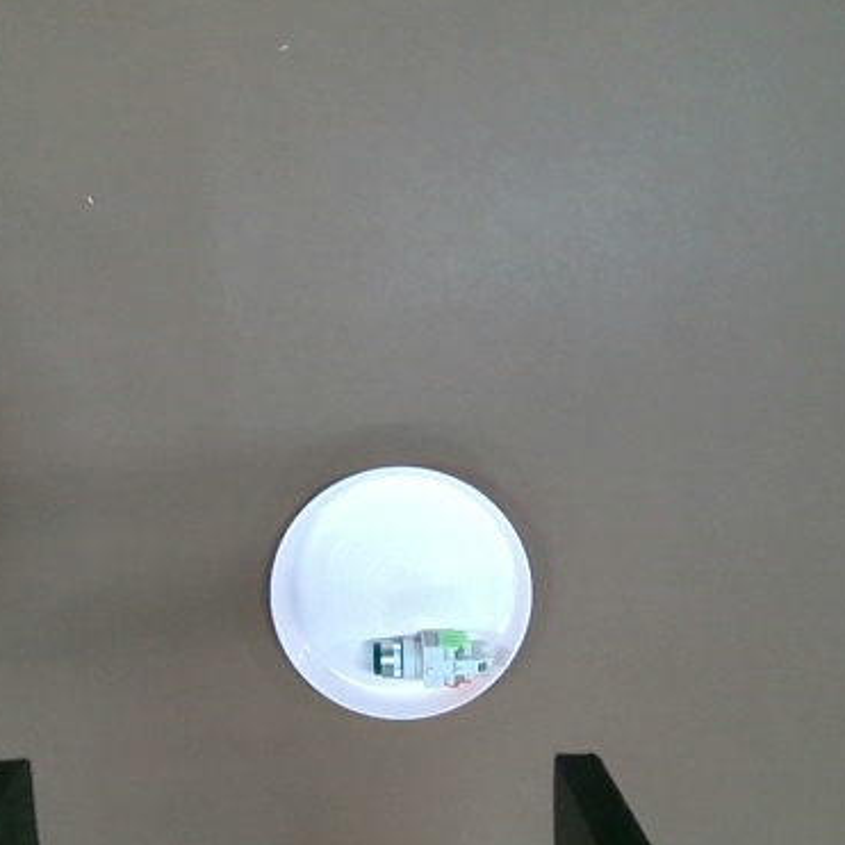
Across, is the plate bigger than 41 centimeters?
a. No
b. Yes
a
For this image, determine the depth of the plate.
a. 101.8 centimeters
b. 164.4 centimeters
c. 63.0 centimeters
c
